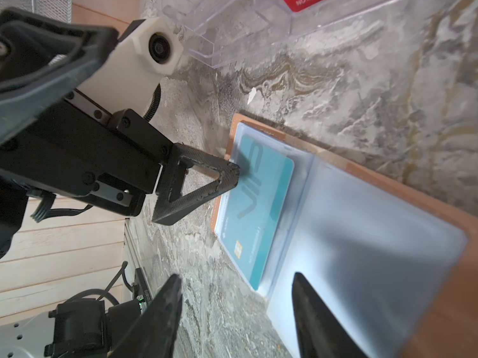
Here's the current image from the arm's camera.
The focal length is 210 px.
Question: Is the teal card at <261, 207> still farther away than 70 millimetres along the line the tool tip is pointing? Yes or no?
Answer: no

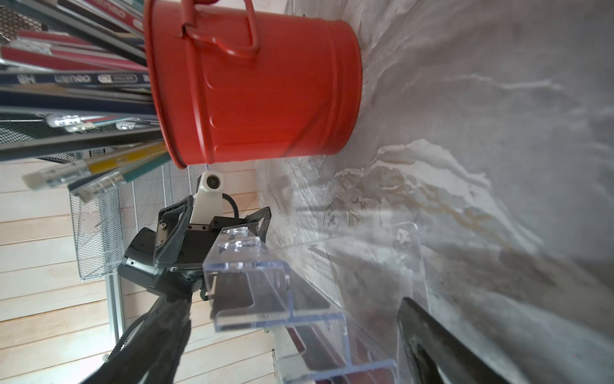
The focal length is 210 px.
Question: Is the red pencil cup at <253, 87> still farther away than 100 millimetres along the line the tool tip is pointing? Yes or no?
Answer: no

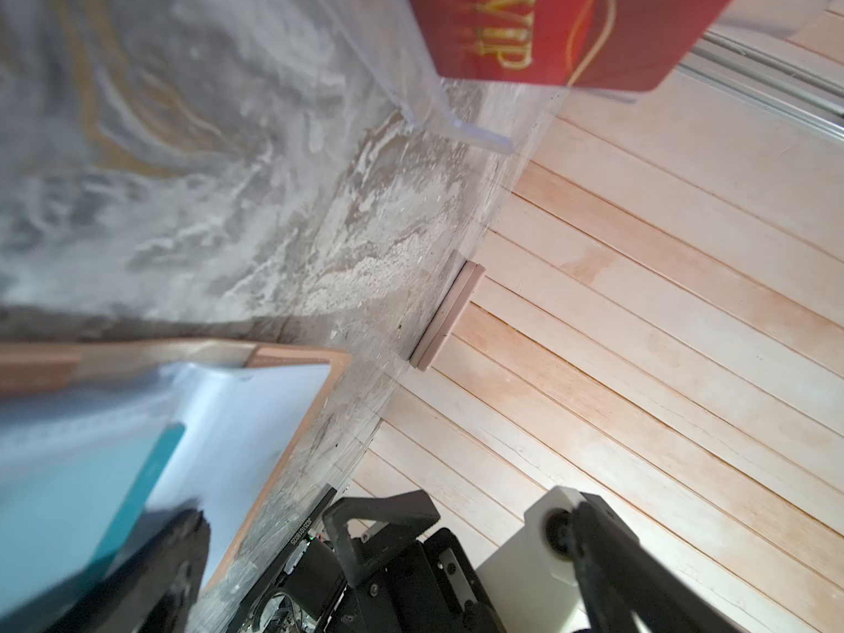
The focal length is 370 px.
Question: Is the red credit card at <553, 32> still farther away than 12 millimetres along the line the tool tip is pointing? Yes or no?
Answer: yes

